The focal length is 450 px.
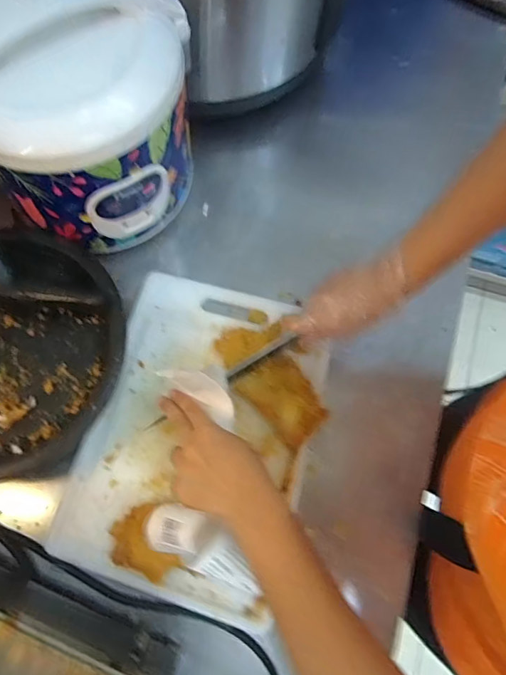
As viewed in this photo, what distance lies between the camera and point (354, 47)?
27.85 inches

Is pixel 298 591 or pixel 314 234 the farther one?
pixel 314 234

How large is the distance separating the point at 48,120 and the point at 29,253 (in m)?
0.162

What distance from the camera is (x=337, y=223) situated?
63.4 cm

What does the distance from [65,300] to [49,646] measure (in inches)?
12.56

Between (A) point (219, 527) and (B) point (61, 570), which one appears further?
(B) point (61, 570)

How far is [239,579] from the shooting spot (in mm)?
393

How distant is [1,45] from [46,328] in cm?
29.3

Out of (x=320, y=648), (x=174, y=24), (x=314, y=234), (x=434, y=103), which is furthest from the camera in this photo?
(x=434, y=103)

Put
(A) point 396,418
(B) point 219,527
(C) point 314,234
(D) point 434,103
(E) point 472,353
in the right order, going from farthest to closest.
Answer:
1. (E) point 472,353
2. (D) point 434,103
3. (C) point 314,234
4. (A) point 396,418
5. (B) point 219,527

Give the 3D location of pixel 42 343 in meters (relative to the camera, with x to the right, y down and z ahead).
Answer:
(-0.249, 0.007, 0.501)

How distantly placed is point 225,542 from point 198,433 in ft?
0.311

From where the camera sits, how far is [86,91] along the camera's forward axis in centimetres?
41.8

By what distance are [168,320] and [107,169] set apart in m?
0.196

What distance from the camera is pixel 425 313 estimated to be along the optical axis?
56.7cm

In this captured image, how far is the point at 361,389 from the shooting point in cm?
54.9

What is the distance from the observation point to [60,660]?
32.8 cm

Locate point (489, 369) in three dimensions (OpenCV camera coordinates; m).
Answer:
(0.674, 0.090, 1.415)

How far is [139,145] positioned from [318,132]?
33.4cm

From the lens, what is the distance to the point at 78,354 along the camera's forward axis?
0.498 metres

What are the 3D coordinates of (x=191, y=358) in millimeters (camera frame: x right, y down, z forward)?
(-77, 24, 536)

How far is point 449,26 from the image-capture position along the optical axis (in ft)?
2.432

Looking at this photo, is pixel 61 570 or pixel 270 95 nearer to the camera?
pixel 61 570
